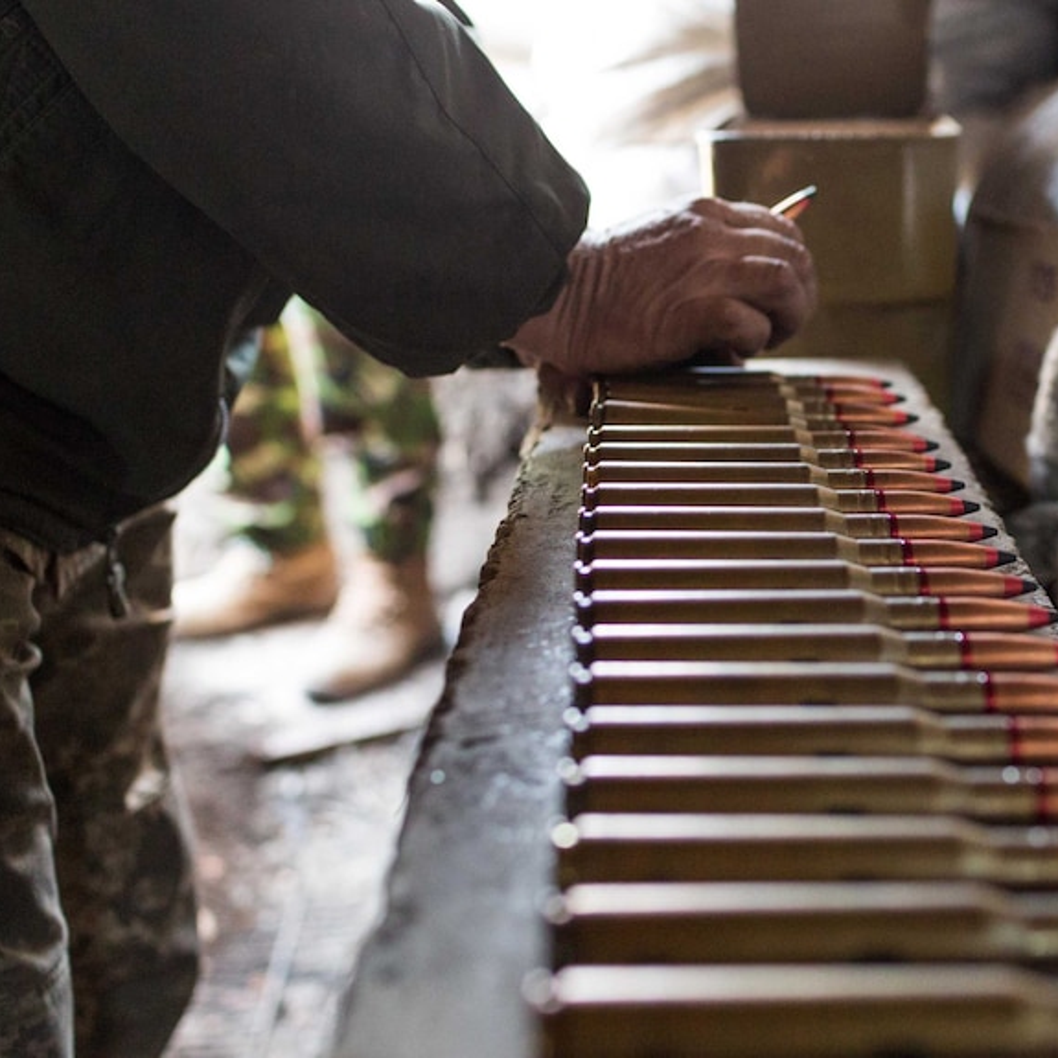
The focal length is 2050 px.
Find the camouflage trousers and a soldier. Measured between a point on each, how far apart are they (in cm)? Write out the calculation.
Camouflage trousers: at (345, 416), depth ≈ 301.5 cm
Soldier: at (299, 514), depth ≈ 305.3 cm
Difference in the image plane ≈ 16.1 cm
Depth difference = 305.3 − 301.5 = 3.8 cm
Distance = √(difference in the image plane² + depth difference²) = √(16.1² + 3.8²) = 16.5 cm
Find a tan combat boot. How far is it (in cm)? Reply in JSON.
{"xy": [254, 591], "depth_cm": 308.6}
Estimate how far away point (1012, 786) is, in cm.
127.4
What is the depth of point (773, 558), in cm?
141.8
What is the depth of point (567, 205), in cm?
154.5
